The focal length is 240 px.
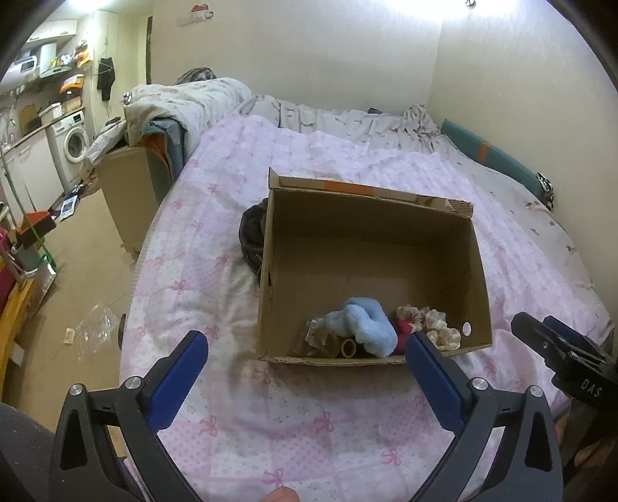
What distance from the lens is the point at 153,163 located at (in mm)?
424

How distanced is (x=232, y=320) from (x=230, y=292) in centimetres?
4.5

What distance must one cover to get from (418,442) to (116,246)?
146.6cm

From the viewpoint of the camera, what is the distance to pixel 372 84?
130.6 centimetres

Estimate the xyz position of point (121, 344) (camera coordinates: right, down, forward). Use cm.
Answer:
(-70.9, 31.2, 66.5)

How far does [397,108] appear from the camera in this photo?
1421mm

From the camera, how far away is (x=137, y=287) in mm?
322

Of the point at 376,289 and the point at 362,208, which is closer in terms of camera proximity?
the point at 362,208

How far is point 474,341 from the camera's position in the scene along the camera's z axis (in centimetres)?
24.9

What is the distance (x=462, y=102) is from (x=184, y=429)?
191.6 cm

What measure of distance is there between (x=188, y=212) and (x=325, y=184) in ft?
0.875

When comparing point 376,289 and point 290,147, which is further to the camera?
point 290,147

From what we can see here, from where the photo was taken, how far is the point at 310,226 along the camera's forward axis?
32.4 centimetres

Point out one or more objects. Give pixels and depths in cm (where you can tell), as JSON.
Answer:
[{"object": "washing machine", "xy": [73, 143]}, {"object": "blue plush", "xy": [361, 324], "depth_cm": 23.4}, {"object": "big bed", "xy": [348, 162], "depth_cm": 66.9}, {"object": "crumpled grey quilt", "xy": [185, 100]}, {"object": "floor", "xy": [81, 278]}, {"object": "pink bedspread", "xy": [216, 270], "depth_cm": 35.0}]

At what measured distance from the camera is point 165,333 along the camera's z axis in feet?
0.859

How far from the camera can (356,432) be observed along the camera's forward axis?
0.210 m

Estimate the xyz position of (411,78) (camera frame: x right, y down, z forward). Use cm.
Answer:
(78.1, -137.0, 124.5)

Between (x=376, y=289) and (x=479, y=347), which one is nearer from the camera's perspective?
(x=479, y=347)
